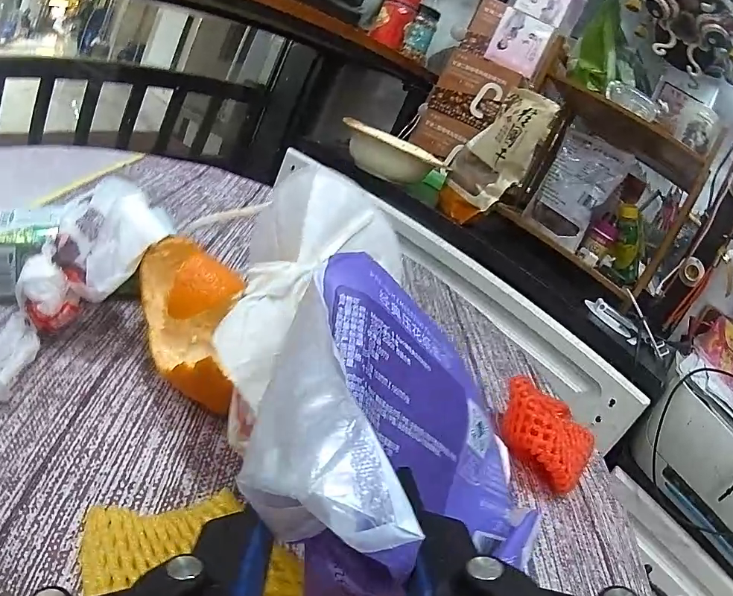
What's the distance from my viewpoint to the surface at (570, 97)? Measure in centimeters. The surface at (570, 97) sits about 75.3 centimeters away.
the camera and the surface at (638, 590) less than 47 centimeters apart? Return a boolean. True
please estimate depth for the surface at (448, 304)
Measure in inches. I'd say 19.2 inches.
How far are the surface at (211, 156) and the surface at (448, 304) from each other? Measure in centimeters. 122.9 centimeters or so.
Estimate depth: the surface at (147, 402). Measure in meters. It's roughly 0.204 meters from the lens.
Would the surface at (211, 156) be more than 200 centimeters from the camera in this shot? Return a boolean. False
